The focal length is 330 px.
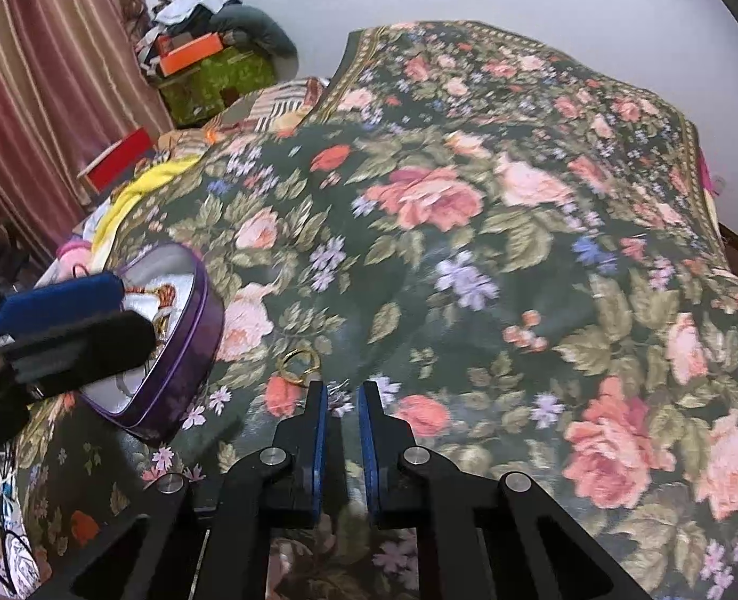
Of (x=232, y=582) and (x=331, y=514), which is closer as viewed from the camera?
(x=232, y=582)

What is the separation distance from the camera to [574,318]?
0.128m

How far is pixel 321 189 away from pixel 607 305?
0.174 metres

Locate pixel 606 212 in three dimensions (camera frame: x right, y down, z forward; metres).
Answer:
(0.157, -0.058, 0.169)

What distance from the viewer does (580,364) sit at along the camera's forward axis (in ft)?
0.404

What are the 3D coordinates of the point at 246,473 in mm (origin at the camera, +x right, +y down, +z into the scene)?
(-29, 42, 68)

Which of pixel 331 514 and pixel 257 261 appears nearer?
pixel 331 514

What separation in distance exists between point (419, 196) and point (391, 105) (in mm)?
340

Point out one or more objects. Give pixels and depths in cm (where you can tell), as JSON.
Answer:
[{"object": "box", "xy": [188, 333], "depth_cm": 13.3}, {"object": "curtain", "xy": [1, 93]}, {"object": "gold ring", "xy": [298, 366]}]

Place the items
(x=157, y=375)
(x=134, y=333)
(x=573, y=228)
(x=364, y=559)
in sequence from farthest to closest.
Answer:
(x=573, y=228) → (x=157, y=375) → (x=364, y=559) → (x=134, y=333)

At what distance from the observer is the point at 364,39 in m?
0.477

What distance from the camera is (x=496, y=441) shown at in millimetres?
121

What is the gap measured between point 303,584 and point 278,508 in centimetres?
6.6

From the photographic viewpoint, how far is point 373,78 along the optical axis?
435 mm

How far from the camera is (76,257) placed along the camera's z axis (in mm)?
432

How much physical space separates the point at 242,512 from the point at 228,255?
165 mm

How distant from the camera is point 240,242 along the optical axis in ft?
0.651

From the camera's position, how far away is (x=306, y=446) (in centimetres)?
8.3
